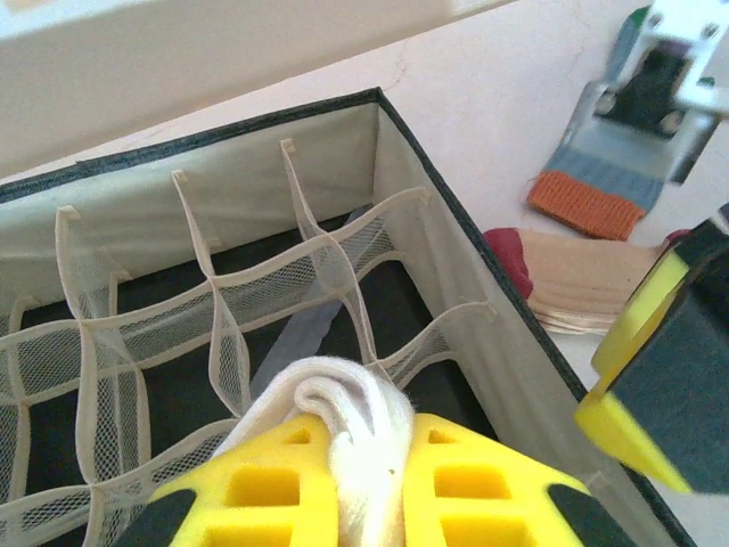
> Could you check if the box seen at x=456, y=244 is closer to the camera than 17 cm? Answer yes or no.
No.
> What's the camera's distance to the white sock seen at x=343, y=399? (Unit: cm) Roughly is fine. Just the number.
8
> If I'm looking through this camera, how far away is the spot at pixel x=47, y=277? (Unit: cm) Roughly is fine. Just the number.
28
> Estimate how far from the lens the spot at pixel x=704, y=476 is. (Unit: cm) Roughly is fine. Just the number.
12
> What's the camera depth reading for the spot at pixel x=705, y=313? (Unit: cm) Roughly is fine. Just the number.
12
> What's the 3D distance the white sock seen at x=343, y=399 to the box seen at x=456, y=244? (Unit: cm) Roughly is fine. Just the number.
16
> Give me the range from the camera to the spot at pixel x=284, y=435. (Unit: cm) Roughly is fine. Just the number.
8
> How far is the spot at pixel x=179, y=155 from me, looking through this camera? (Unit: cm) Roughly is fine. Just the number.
25
